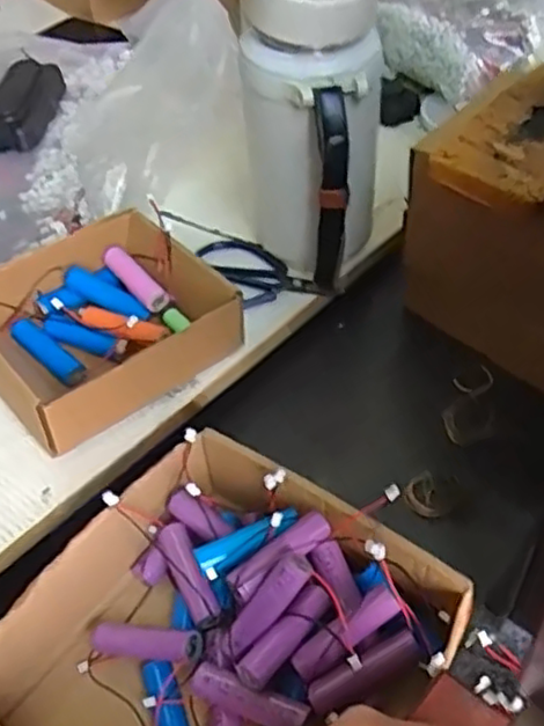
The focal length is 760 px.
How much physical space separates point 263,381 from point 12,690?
28.6cm

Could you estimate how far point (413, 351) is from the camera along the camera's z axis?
63.9 centimetres

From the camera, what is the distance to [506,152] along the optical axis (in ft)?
1.547

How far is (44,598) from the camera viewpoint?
426 mm

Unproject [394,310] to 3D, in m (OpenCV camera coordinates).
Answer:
(0.104, -0.043, 0.641)

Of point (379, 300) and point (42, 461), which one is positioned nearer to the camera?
point (42, 461)

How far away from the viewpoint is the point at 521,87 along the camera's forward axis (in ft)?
1.732

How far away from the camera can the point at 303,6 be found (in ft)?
1.577

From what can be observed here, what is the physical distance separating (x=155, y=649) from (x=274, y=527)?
96mm

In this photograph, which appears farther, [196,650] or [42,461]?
[42,461]

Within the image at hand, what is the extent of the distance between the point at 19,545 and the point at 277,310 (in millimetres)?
254

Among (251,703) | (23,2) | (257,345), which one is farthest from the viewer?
(23,2)

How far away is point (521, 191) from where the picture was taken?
44.8 cm

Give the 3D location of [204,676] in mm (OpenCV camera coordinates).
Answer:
(-37, 172, 409)

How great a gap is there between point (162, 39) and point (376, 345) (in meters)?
0.286

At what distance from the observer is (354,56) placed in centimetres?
51.8

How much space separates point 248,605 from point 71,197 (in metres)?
0.401

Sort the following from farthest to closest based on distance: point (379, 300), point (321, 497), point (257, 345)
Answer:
point (379, 300) > point (257, 345) > point (321, 497)

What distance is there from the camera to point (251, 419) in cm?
60.1

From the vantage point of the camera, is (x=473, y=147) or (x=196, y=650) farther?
(x=473, y=147)

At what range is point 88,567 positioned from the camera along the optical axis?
0.450m

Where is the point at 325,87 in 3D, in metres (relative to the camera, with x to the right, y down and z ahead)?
(0.036, -0.177, 0.504)

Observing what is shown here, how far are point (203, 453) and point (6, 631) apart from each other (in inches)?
5.87
